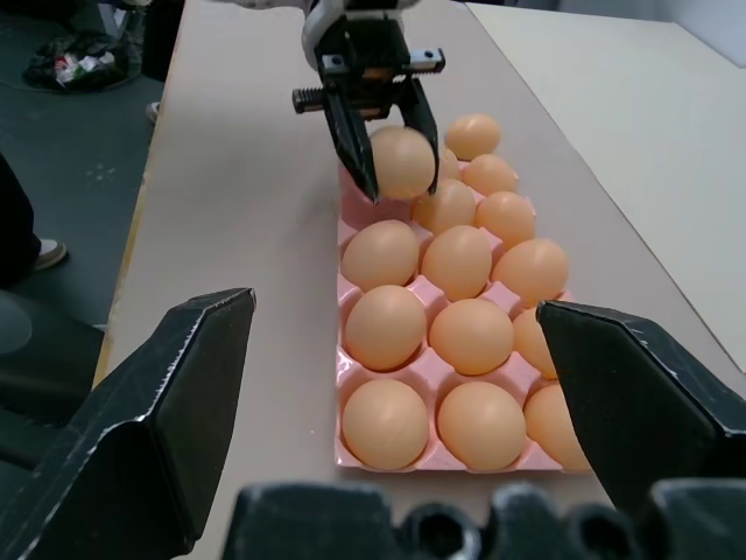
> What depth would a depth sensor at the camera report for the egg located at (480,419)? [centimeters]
about 20.5 centimetres
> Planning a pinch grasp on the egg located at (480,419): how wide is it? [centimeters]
about 3.9 centimetres
